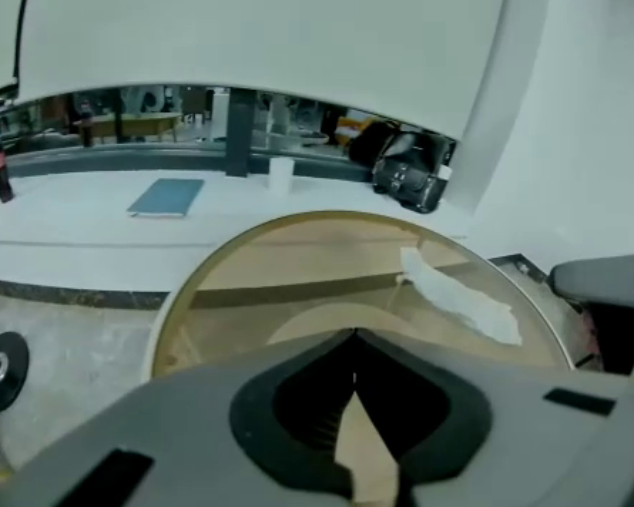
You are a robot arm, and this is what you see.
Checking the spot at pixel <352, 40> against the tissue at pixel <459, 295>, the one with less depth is the tissue at pixel <459, 295>.
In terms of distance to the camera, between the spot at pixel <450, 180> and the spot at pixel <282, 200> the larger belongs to the spot at pixel <450, 180>.
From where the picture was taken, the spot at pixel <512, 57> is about 16 inches away.
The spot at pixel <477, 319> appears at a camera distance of 10 inches.
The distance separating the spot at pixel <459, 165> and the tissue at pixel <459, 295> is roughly 31 inches.
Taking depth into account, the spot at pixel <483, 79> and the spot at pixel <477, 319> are 39 inches apart.
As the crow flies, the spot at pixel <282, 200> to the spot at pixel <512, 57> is 42 inches.
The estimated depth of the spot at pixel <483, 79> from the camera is 22 inches.
